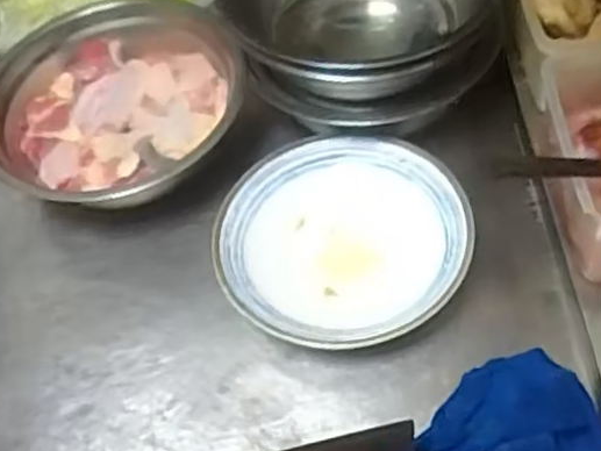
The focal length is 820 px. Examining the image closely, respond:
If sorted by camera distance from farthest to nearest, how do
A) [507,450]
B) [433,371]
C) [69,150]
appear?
[69,150], [433,371], [507,450]

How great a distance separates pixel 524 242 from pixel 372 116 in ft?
0.533

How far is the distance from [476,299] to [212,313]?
20.6 centimetres

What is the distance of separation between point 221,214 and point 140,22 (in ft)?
0.796

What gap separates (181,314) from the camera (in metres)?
0.658

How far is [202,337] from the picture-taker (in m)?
0.642

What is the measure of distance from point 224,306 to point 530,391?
0.242 metres

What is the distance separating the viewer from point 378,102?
672 mm

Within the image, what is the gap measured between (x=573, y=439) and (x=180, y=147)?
40.2cm

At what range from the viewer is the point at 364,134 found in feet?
2.250

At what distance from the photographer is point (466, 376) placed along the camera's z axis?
22.84 inches

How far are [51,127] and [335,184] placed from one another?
10.66 inches

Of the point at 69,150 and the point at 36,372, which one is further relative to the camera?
the point at 69,150

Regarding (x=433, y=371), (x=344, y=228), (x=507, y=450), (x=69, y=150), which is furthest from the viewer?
(x=69, y=150)

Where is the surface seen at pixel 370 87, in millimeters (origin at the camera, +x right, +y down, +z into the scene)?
(56, -110, 658)

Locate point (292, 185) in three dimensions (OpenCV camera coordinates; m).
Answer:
(-0.006, -0.033, 0.693)

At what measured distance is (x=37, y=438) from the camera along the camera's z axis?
62.0cm

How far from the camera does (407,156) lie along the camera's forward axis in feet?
2.216

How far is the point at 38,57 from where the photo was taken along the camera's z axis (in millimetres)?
792

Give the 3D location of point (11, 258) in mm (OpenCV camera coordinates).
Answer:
(-252, 29, 740)

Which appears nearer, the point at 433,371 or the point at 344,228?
the point at 433,371

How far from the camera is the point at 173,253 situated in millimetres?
694

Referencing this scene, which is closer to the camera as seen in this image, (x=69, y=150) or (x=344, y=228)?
(x=344, y=228)
